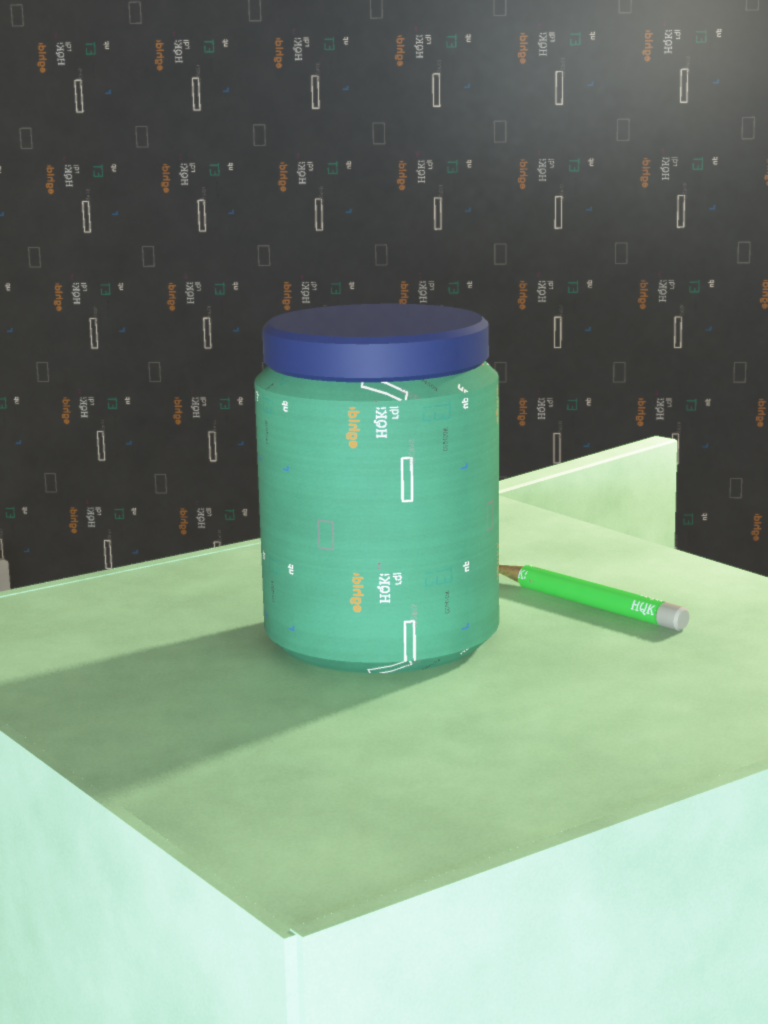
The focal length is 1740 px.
is the jar @ x=378, y=485 closer than 40 cm to the camera no
Let me know the depth of the point at x=649, y=759. I need it in cm. 51.7 cm
Let me know the depth of the pen @ x=599, y=596. I need it in cm. 64.9 cm
In terms of depth, which comes first from the camera: the point at x=763, y=771 or the point at x=584, y=106? the point at x=763, y=771
Depth to the point at x=365, y=532, please. I need it in cm. 57.3 cm
Which is nearer to us in this shot, the point at x=561, y=535 or the point at x=359, y=237? the point at x=561, y=535
From this vantage point, how far off is the point at x=190, y=440? I need it in cm. 311.2 cm
